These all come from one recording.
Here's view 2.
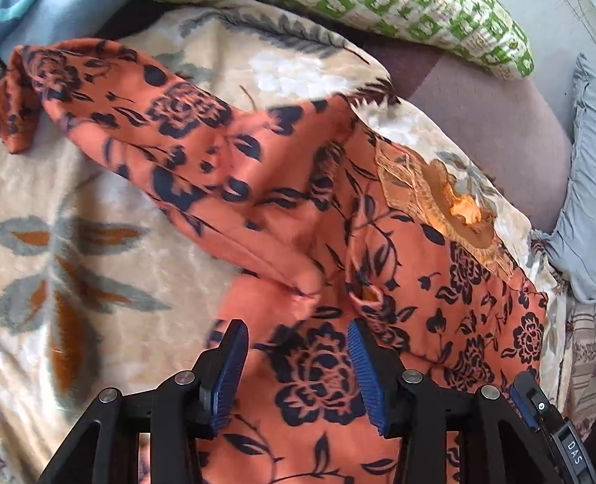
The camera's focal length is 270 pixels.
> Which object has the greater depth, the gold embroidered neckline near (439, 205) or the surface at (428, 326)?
That would be the gold embroidered neckline near (439, 205).
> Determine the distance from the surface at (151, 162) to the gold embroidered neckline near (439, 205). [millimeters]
About 285mm.
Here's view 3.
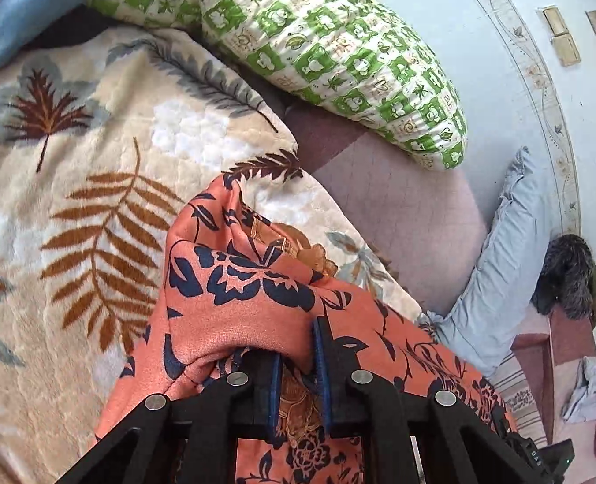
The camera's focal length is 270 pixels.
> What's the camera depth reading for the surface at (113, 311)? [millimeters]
I'd say 161mm.
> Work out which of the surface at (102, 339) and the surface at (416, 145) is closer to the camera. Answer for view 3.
The surface at (102, 339), I think.
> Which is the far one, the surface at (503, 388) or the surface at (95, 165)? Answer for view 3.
It would be the surface at (503, 388).
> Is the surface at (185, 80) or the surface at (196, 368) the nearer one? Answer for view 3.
The surface at (196, 368).
